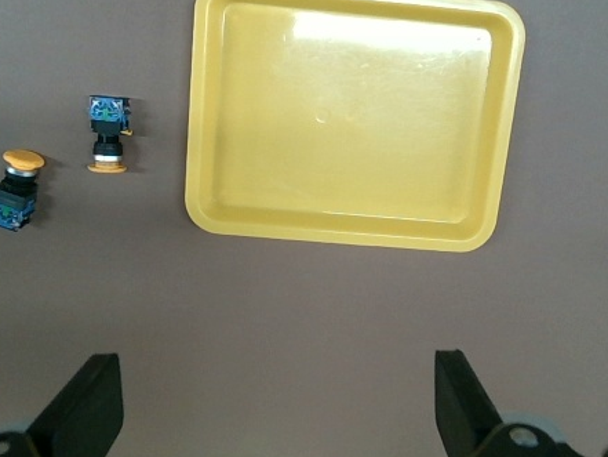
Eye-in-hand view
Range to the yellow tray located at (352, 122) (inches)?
Looking through the camera, the yellow tray is about 22.6 inches away.

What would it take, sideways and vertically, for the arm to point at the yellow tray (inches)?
Aiming the tool tip at the yellow tray without moving forward requires 2.2 inches right and 2.3 inches up.

